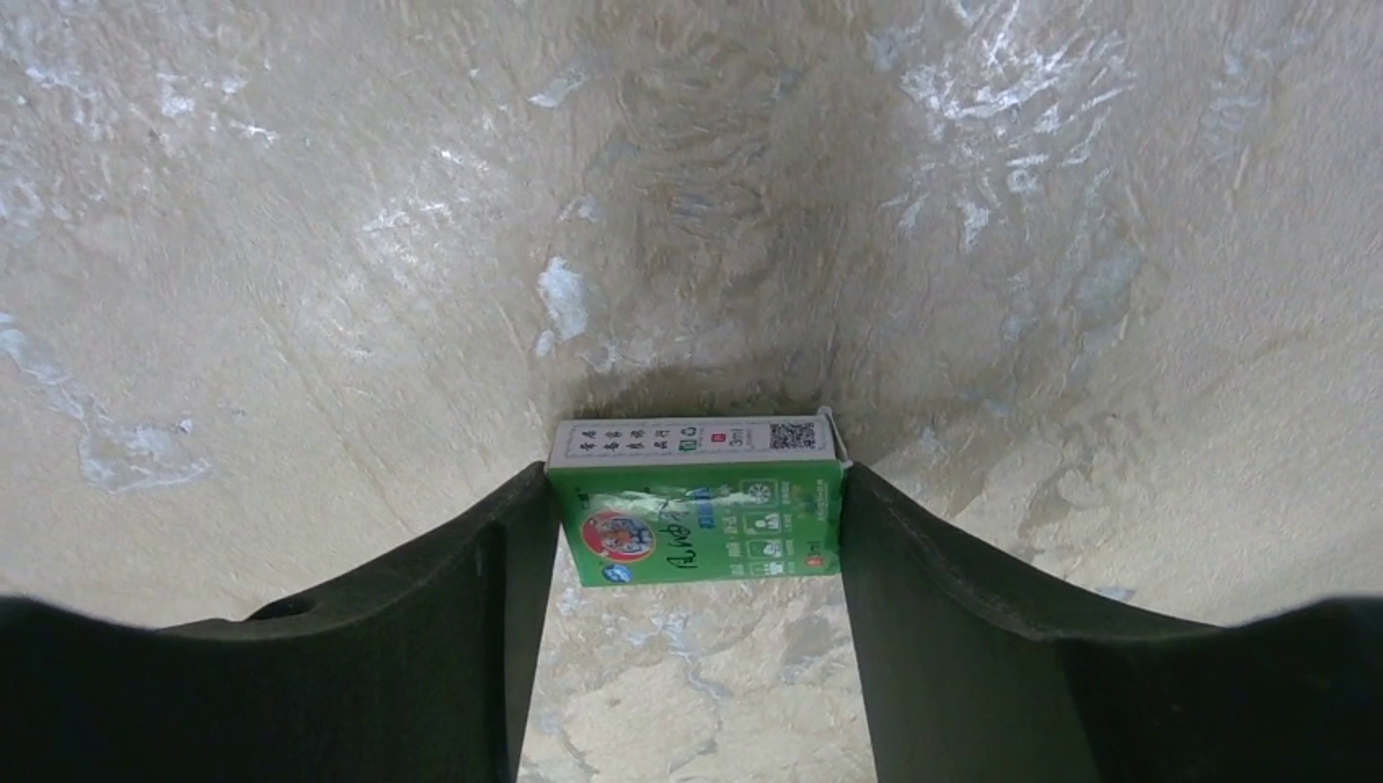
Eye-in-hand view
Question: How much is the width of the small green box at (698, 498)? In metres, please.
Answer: 0.033 metres

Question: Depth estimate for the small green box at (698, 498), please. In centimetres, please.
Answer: 13.4 centimetres

